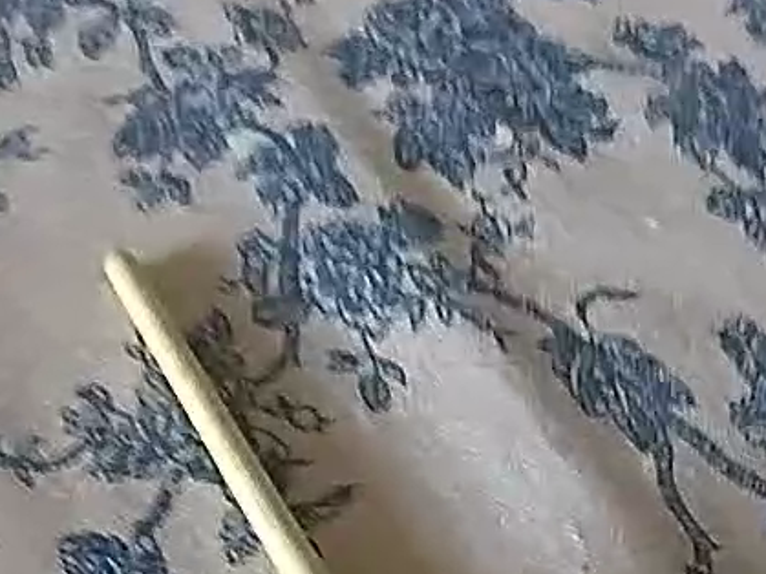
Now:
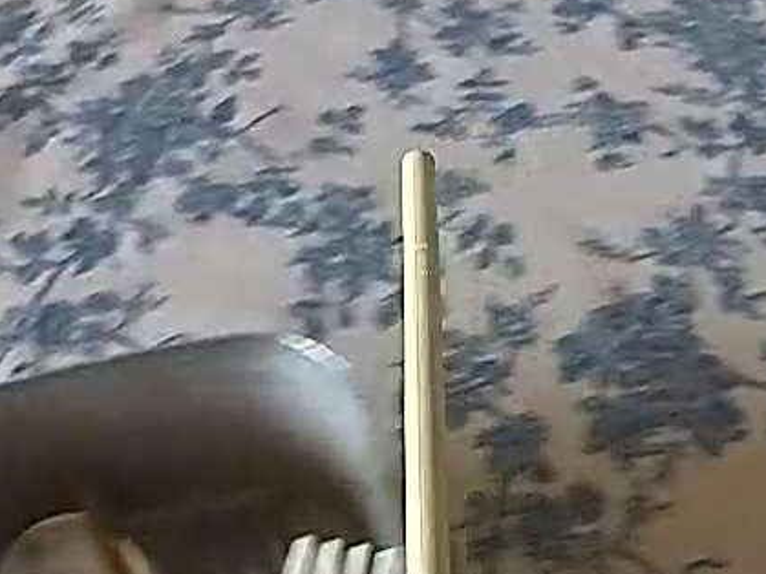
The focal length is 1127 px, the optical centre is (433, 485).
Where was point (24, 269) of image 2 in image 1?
out of view
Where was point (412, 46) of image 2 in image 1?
out of view
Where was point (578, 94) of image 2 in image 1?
out of view
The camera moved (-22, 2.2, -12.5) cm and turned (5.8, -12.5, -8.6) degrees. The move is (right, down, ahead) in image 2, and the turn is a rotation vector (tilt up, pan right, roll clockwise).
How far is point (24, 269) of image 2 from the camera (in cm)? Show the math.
Match in image 1: out of view, so can't triangulate
Estimated depth ~ 34.1 cm
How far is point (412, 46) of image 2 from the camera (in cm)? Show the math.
Match in image 1: out of view, so can't triangulate
Estimated depth ~ 41.9 cm
